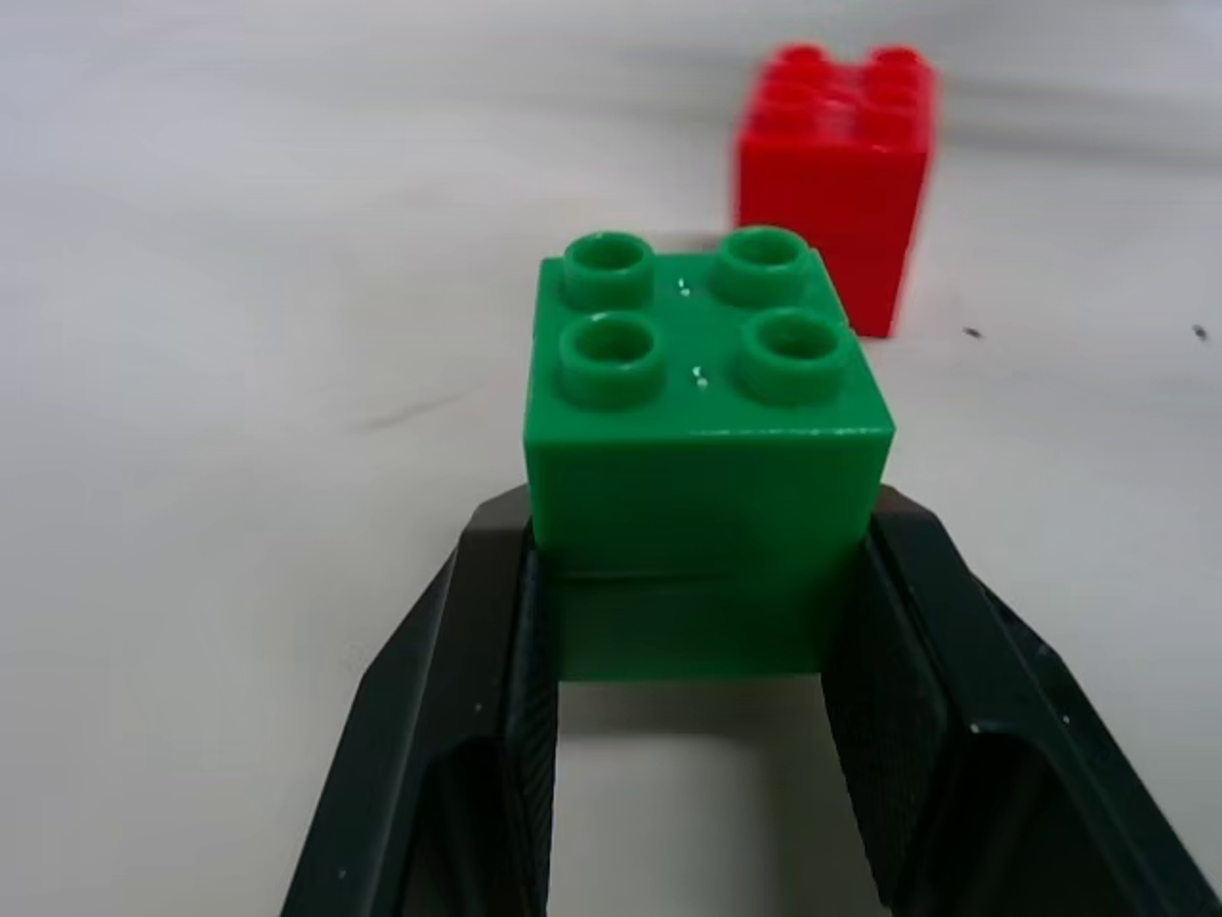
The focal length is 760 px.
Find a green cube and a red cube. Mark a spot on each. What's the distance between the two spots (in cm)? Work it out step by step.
Green cube: pixel (709, 476), depth ≈ 6.9 cm
Red cube: pixel (839, 161), depth ≈ 12.2 cm
Offset across the image ≈ 5.8 cm
Depth offset = 12.2 - 6.9 = 5.3 cm
Distance = √(offset across the image² + depth offset²) = √(5.8² + 5.3²) = 7.9 cm
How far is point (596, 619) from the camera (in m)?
0.08
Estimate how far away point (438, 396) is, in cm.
14.1
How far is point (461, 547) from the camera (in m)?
0.08
